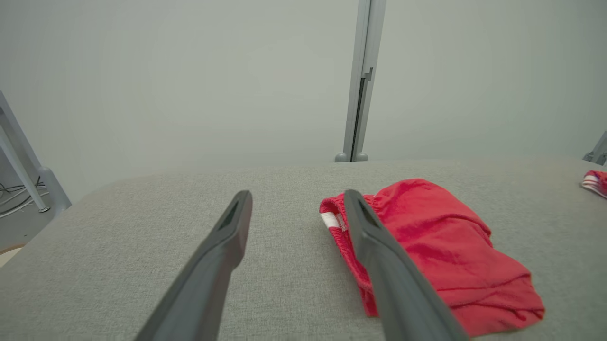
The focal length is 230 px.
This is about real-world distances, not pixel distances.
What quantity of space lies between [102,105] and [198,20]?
0.374 m

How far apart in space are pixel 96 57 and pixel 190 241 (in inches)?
26.00

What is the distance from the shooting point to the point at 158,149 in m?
0.728

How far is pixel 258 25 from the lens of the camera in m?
0.594

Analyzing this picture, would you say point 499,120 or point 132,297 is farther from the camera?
point 499,120

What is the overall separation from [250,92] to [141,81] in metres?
0.299

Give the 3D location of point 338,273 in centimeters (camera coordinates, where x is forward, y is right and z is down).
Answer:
(22.7, 3.3, 9.1)

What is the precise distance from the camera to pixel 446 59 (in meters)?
0.675

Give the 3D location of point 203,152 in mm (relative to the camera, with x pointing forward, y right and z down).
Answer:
(750, -329, -91)

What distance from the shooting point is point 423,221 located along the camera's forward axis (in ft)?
0.743

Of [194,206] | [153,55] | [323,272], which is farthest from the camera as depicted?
[153,55]

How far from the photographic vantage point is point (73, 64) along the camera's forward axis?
580 mm

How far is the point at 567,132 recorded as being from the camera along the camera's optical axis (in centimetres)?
83.9

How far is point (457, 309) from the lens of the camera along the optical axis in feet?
0.586

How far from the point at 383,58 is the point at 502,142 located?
1.872ft

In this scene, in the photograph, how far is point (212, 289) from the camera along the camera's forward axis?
62 mm

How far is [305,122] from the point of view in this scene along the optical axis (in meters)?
0.735

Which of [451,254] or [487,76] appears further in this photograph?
[487,76]

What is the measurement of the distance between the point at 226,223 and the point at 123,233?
0.930ft

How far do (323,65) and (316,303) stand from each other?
2.072 ft

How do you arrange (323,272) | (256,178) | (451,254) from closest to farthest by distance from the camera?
(451,254), (323,272), (256,178)

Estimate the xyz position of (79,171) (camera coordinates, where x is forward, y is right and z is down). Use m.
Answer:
(0.732, -0.742, -0.029)

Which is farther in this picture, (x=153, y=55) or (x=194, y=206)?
(x=153, y=55)
